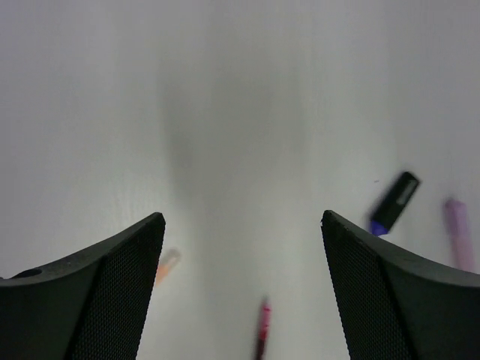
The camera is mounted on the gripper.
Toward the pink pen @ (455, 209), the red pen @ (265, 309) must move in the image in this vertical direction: up.
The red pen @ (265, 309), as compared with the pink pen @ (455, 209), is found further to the left in the image.
